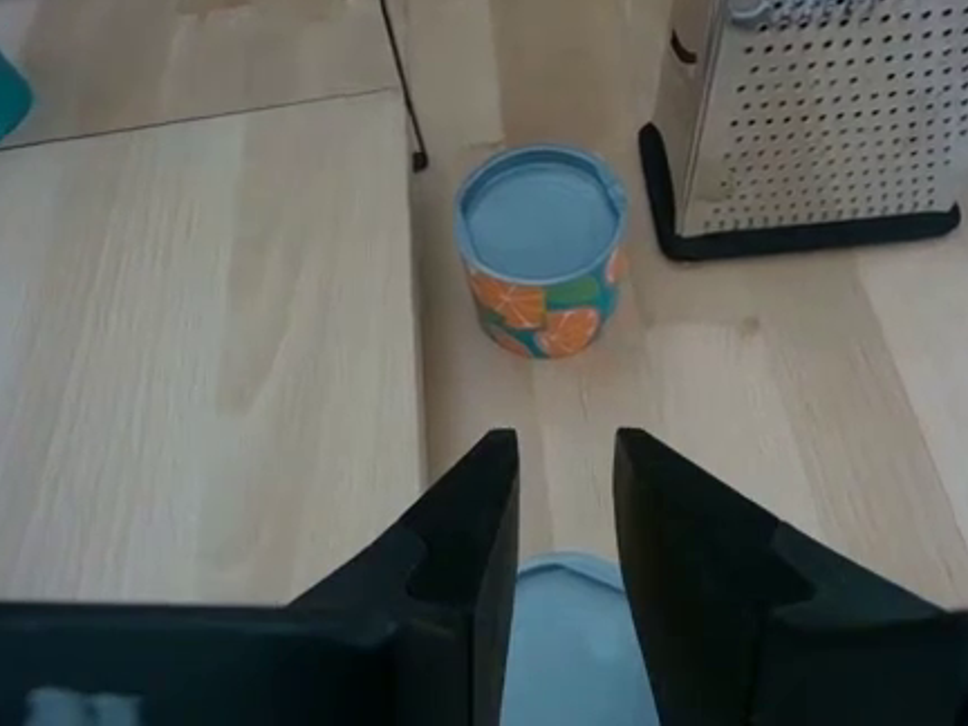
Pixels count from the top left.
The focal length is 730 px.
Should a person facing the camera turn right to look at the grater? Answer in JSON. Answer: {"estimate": "no"}
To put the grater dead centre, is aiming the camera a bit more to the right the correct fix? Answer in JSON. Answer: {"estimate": "yes"}
